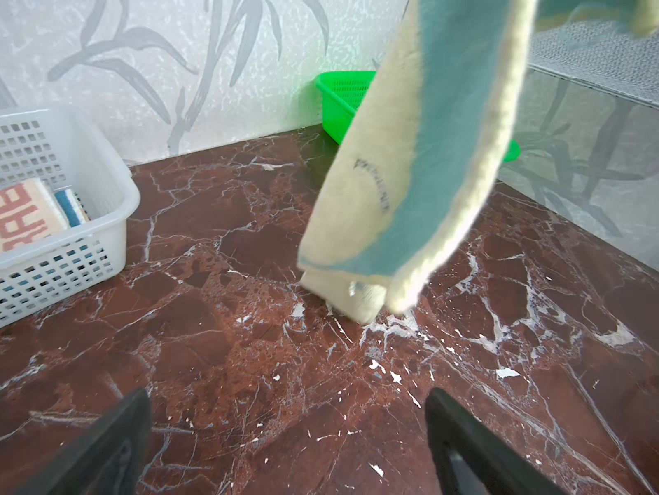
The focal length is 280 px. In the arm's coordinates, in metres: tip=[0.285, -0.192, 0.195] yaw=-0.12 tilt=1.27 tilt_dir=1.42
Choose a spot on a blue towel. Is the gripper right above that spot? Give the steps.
Blue towel: pixel (70, 207)
Where the gripper would land: (261, 491)
Gap right in the image ≈ -0.269 m
Gap up in the image ≈ 0.265 m
Image right, in the arm's axes = (cos(yaw), sin(yaw)) = (cos(-0.12), sin(-0.12)) = (0.993, -0.120)
Image up, in the arm's axes = (-sin(yaw), cos(yaw)) = (0.120, 0.993)
Move = gap right · image right + gap up · image up = -0.269 · (0.993, -0.120) + 0.265 · (0.120, 0.993) = (-0.235, 0.295) m
Target = tip + move = (0.285, -0.192) + (-0.235, 0.295) = (0.050, 0.103) m
Length of the move = √((-0.235)² + 0.295²) = 0.377 m
Lined up (within 0.02 m)? 0.377 ≥ 0.02, so no
